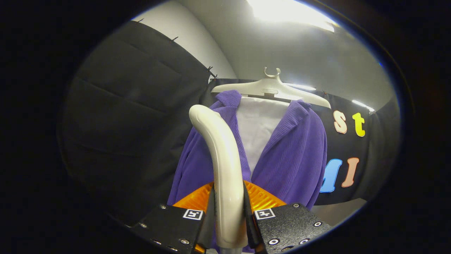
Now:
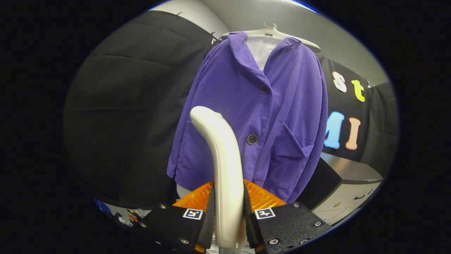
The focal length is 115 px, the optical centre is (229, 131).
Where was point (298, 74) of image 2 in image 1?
[294, 178]
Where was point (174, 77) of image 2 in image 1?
[167, 125]
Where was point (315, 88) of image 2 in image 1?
[310, 185]
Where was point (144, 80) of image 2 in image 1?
[135, 127]
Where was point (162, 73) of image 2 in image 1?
[155, 121]
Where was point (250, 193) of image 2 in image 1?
on the gripper
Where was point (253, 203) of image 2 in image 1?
on the gripper
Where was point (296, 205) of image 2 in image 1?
on the gripper
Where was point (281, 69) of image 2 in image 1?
[275, 170]
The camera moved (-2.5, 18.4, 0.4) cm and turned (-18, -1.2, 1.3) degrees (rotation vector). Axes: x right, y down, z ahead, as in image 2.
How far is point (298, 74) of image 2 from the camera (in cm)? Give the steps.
In image 1: (294, 178)
Lens distortion: too large to triangulate
Depth ≈ 19.0 cm
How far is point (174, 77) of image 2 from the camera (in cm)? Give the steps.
In image 1: (167, 125)
Lens distortion: too large to triangulate
Depth ≈ 68.2 cm
